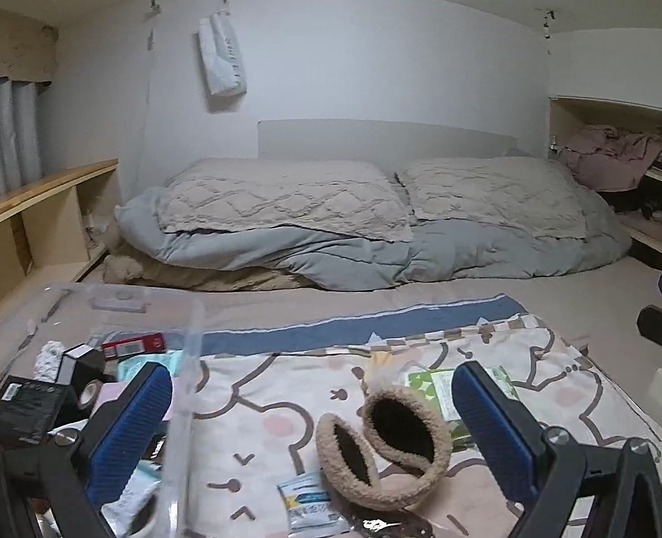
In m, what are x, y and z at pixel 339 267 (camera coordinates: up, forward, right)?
(0.005, 0.844, 0.022)

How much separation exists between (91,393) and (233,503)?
0.702ft

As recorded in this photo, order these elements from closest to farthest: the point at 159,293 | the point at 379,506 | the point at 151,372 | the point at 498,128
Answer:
the point at 151,372 < the point at 379,506 < the point at 159,293 < the point at 498,128

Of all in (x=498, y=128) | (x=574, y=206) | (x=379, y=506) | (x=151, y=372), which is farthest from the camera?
(x=498, y=128)

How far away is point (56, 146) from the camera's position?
0.944 m

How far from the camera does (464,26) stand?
1.063m

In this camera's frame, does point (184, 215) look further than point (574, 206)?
No

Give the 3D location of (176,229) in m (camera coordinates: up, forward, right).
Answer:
(0.100, 0.788, -0.390)

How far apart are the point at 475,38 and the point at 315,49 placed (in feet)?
2.313

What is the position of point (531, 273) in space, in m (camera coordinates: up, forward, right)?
(-0.014, 0.896, 0.613)

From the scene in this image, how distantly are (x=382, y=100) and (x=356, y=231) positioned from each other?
64.0 cm

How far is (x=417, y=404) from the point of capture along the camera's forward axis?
0.357 meters

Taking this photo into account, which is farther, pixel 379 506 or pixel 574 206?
pixel 574 206

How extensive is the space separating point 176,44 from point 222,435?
1.229 metres

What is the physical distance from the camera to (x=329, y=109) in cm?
114.7

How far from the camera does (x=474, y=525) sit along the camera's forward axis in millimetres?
281

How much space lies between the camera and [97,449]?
0.195ft

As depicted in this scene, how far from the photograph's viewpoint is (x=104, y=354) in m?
0.343

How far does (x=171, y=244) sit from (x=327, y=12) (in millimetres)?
991

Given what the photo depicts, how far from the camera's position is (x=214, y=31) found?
869 millimetres

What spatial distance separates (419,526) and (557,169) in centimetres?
135.8

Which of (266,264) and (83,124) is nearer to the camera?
(266,264)

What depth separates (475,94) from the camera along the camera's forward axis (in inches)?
47.50
